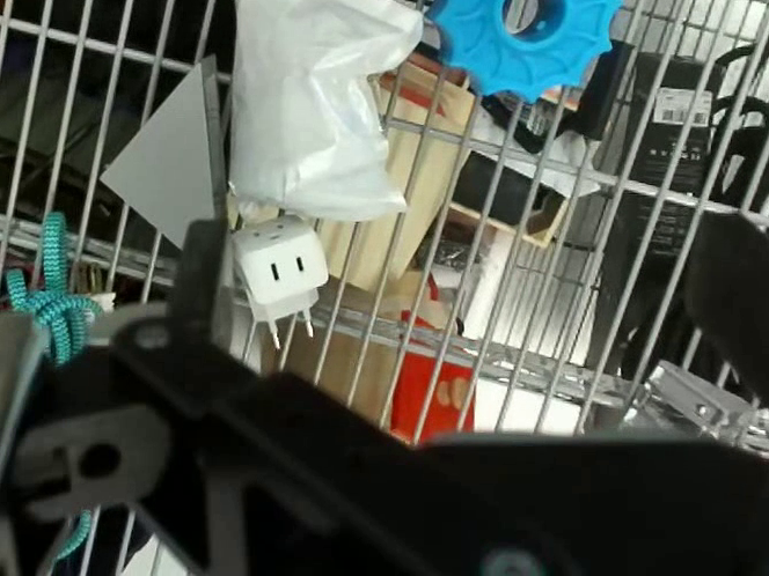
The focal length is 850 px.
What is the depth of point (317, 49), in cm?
40.3
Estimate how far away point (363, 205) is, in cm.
41.9
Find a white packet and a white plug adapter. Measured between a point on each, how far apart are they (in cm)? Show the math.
White packet: at (326, 34), depth ≈ 40.2 cm
White plug adapter: at (279, 248), depth ≈ 43.5 cm
Gap in the image plane ≈ 10.7 cm
Depth gap = 43.5 - 40.2 = 3.3 cm
Straight-line distance = sqrt(gap in the image plane^2 + depth gap^2) = sqrt(10.7^2 + 3.3^2) = 11.2 cm
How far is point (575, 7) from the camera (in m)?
0.383
